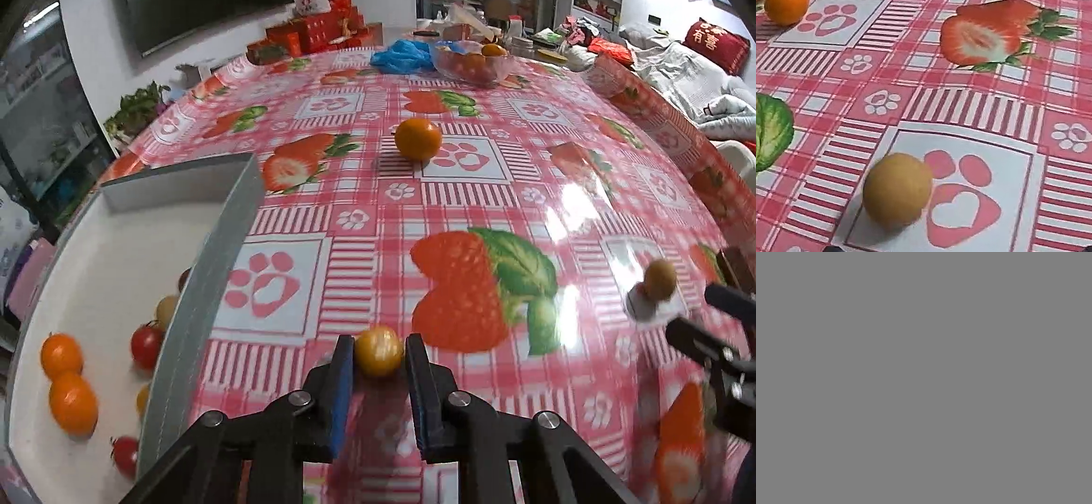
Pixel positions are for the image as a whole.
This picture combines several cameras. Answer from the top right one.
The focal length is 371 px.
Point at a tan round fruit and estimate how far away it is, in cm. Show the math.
Location: (897, 191)
Edge pixels: (879, 224), (914, 155)
Size in the image = √((914 - 879)² + (224 - 155)²) = 77 px
Real size ≈ 2.8 cm
Depth = focal length · real size / size in the image = 371 · 2.8 / 77 = 13.5 cm
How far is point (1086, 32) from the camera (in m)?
0.223
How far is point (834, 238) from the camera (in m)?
0.141
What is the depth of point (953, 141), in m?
0.168
